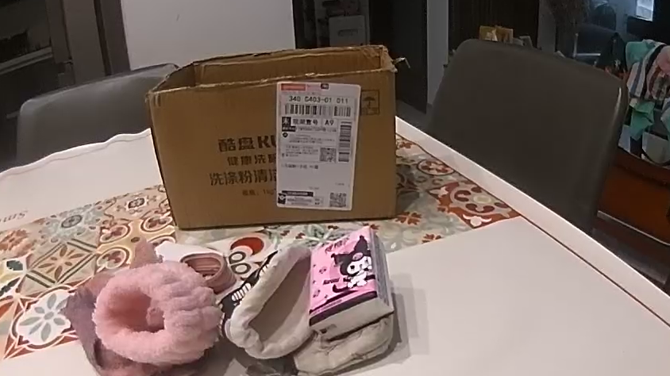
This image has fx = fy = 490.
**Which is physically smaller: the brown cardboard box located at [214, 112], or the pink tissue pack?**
the pink tissue pack

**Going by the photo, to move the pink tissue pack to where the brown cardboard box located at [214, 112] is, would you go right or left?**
left

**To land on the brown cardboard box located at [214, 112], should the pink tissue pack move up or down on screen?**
up

